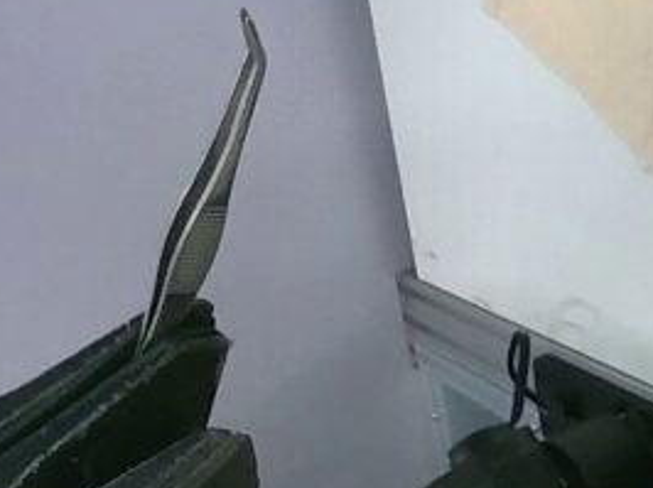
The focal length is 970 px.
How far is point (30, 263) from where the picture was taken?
0.703 m

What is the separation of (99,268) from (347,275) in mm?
200

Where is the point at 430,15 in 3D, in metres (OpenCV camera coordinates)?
(0.071, -0.152, 0.657)

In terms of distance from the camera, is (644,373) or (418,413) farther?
(418,413)

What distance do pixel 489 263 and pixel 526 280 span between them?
0.044m

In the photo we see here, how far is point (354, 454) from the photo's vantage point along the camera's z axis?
2.804 ft

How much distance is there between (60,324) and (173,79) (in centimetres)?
19.3

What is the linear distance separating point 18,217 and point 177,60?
155mm

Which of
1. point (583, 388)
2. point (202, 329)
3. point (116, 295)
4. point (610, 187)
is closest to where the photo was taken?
point (202, 329)

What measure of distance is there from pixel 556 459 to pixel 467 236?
206 millimetres

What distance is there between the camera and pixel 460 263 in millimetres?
730

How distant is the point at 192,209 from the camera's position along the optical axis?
0.593 feet

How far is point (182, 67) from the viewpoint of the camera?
0.720 m

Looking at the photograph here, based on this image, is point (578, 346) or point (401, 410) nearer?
point (578, 346)

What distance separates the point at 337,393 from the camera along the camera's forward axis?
834 mm

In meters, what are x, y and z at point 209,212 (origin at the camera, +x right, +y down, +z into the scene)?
(-0.021, -0.006, 0.181)

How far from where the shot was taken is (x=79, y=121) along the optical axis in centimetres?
69.8

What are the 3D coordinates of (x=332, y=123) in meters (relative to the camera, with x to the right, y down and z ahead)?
(0.007, -0.094, 0.779)

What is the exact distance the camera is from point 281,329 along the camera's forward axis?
797 mm

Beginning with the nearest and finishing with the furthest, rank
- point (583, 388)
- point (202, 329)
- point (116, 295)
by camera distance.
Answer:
1. point (202, 329)
2. point (583, 388)
3. point (116, 295)

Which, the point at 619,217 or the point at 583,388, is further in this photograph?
the point at 583,388

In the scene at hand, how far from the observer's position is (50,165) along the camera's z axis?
69.6 centimetres

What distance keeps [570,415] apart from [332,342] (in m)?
0.252
